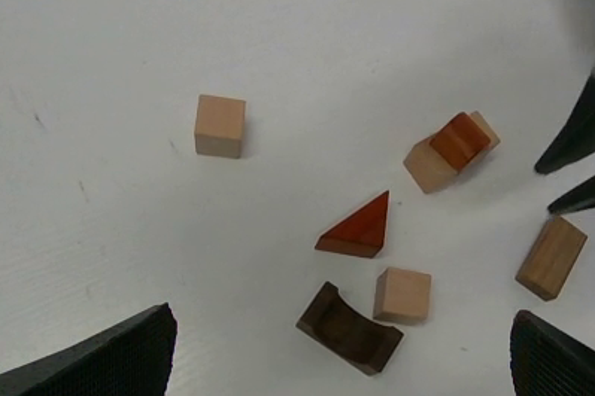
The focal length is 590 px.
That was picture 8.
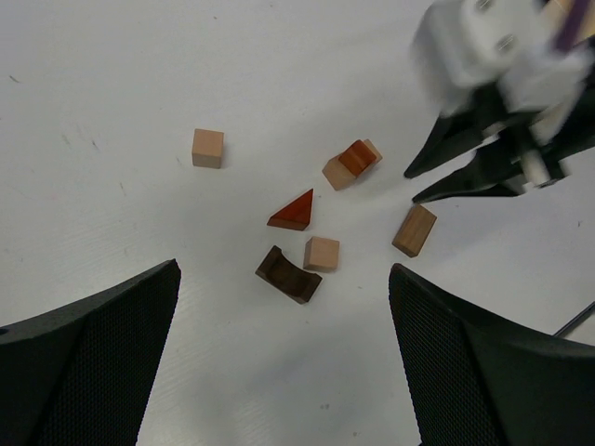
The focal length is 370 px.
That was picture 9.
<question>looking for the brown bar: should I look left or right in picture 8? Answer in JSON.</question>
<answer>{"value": "right"}</answer>
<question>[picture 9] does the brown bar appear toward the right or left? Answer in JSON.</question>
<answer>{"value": "right"}</answer>
